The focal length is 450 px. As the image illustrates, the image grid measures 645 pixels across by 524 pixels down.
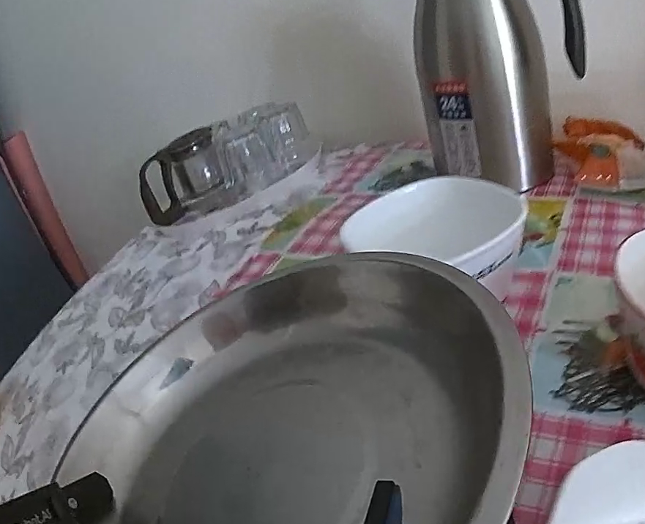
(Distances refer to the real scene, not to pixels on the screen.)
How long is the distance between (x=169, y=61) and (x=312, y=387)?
83.1 cm

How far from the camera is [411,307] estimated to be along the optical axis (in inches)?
7.40

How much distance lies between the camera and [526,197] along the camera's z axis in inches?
15.65

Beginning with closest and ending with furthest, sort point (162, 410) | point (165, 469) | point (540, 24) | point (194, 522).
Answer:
point (194, 522)
point (165, 469)
point (162, 410)
point (540, 24)

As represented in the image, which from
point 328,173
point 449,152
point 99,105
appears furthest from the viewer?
point 99,105

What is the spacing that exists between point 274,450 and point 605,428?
0.527ft

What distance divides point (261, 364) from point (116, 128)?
3.265 ft

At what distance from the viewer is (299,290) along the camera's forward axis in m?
0.23

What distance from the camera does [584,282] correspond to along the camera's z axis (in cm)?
27.1

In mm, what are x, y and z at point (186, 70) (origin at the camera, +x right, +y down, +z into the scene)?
(-279, -381, 799)

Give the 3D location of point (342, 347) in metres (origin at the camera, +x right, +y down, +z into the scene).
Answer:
(0.009, 0.039, 0.204)

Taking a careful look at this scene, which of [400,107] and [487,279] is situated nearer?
[487,279]

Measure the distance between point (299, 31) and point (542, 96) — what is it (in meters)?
0.41

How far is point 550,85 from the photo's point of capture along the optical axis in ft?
1.65

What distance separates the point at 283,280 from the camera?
23.0cm

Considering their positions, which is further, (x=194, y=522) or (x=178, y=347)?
(x=178, y=347)

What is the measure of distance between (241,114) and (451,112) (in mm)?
442

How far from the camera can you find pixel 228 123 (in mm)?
703

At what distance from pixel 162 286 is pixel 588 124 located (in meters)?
0.50

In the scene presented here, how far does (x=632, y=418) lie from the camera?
0.17 m

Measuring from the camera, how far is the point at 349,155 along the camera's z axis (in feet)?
2.12

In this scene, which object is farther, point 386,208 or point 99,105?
point 99,105

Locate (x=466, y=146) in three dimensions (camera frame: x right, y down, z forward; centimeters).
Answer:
(12.9, -11.5, 40.5)
